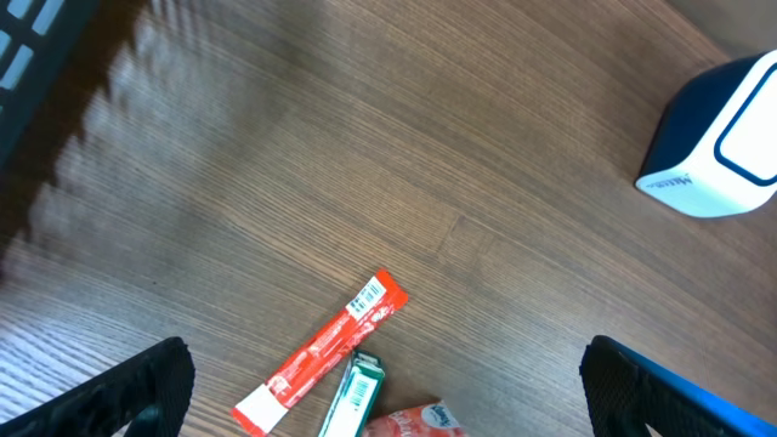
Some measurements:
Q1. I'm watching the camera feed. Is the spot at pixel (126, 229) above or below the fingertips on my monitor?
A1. above

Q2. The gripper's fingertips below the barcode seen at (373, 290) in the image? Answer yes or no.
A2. yes

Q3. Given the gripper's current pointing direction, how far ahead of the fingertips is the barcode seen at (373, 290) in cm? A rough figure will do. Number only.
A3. 18

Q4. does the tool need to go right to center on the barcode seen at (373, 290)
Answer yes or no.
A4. no

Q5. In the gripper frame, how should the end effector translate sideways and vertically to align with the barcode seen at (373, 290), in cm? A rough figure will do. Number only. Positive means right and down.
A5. (-1, 12)

